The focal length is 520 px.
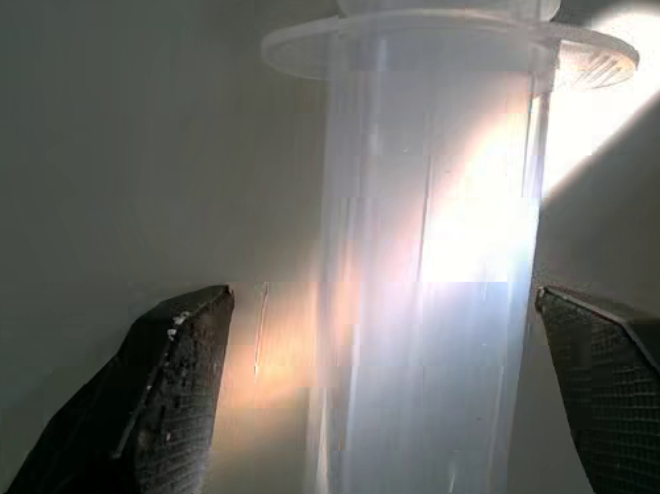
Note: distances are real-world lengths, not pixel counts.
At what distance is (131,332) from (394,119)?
0.175 ft

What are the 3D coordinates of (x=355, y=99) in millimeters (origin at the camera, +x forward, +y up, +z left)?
(93, 26, -4)

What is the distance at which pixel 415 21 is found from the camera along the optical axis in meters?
0.080

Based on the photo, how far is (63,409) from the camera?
2.51 inches

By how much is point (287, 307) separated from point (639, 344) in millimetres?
67

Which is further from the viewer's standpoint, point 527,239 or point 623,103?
point 623,103

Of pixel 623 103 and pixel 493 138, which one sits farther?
pixel 623 103

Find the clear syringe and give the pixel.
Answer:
(431, 341)

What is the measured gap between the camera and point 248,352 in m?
0.112

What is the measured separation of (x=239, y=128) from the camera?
0.352 ft

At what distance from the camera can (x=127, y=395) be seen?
2.49 inches

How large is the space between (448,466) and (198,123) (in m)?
0.082

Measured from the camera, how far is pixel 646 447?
0.215 ft

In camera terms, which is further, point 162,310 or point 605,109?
point 605,109

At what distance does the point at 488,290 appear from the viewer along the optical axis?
0.310 feet

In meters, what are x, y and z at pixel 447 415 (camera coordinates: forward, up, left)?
(0.092, -0.030, -0.021)

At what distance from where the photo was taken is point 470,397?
0.307 ft
